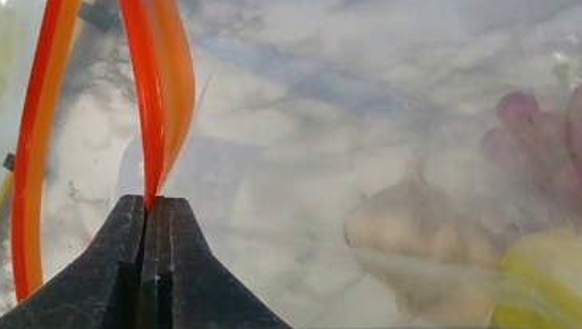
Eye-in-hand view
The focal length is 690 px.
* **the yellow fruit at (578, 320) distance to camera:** 30.0cm
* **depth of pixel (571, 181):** 34.2cm
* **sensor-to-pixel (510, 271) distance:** 33.4cm
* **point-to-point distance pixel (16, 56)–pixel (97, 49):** 6.9cm
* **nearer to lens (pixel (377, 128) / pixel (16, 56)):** Pixel (377, 128)
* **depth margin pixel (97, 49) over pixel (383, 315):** 18.2cm
